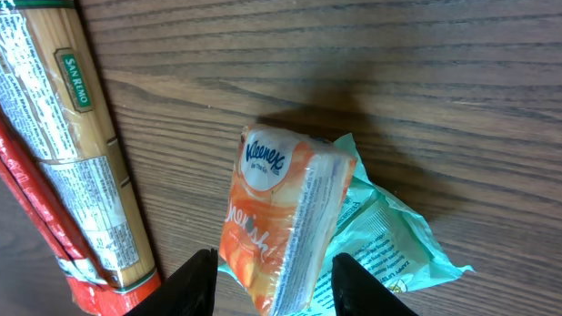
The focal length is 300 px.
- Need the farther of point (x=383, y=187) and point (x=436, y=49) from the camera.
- Point (x=383, y=187).
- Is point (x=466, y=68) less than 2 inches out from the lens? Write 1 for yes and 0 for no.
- 0
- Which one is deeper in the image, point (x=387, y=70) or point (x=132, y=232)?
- Point (x=132, y=232).
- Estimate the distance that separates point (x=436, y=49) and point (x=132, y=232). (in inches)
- Approx. 8.1 inches.
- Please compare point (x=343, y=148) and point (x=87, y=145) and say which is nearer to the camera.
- Point (x=343, y=148).
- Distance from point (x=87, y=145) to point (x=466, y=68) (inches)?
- Approx. 7.7 inches.
